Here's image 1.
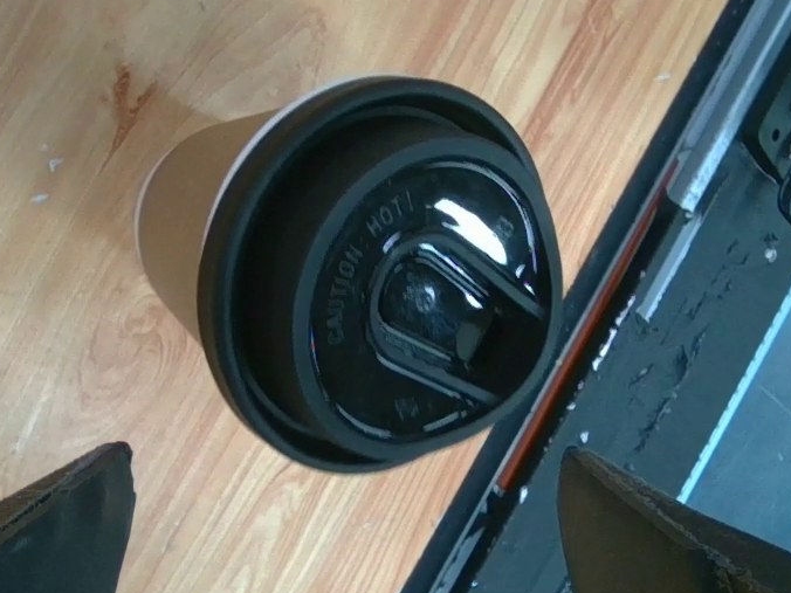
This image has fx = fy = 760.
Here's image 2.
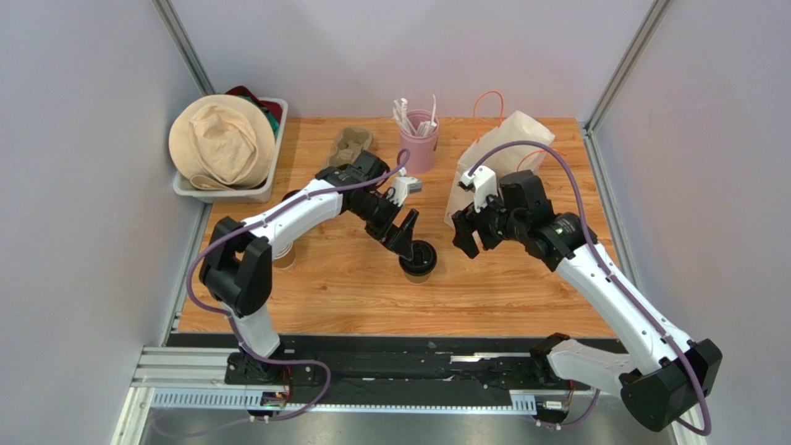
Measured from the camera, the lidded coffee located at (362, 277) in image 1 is 14.9 cm away.
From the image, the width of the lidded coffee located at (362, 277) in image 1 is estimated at 8.0 cm.
